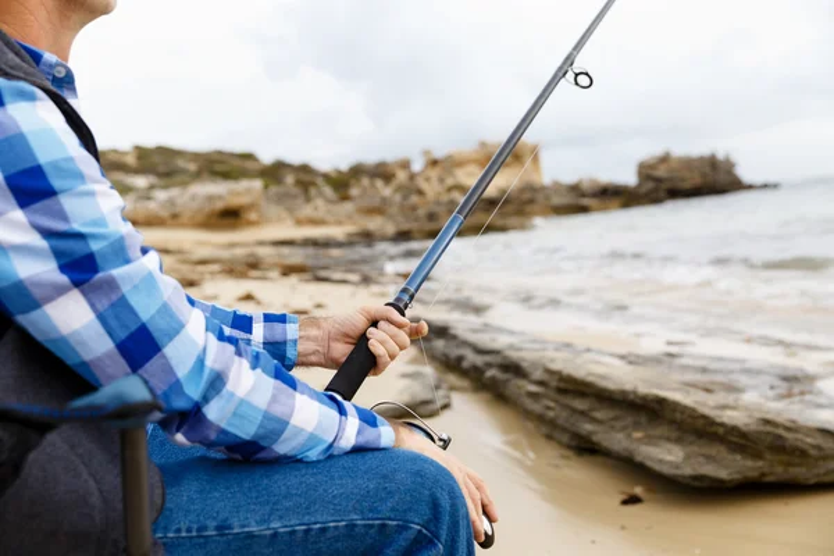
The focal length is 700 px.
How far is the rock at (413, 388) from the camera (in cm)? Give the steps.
Opposite edges: (376, 408), (448, 408)
Real size ≈ 36.9 cm
Apparent size = 448 - 376 = 72 px
Distance = focal length * real size / apparent size = 700 * 36.9 / 72 = 358.8 cm
